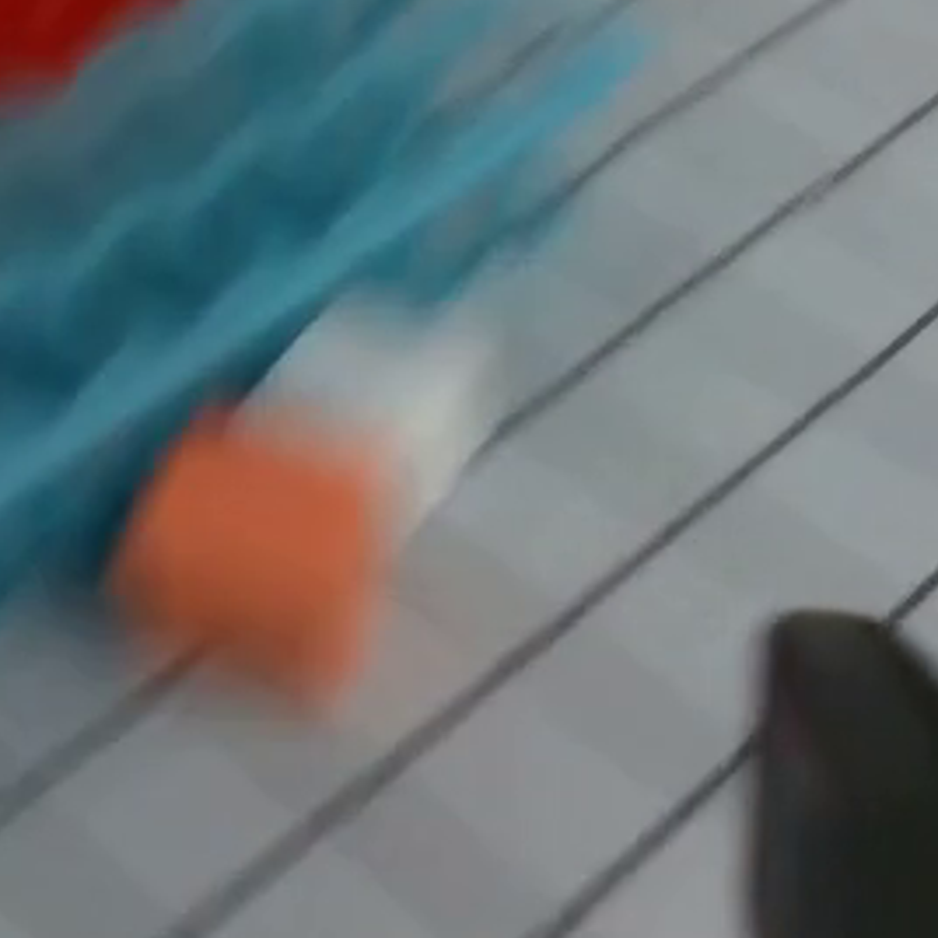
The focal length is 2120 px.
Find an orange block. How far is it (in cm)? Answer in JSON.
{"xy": [250, 568], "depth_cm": 36.5}
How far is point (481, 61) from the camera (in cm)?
46.7
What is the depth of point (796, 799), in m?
0.091
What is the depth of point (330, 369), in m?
0.414
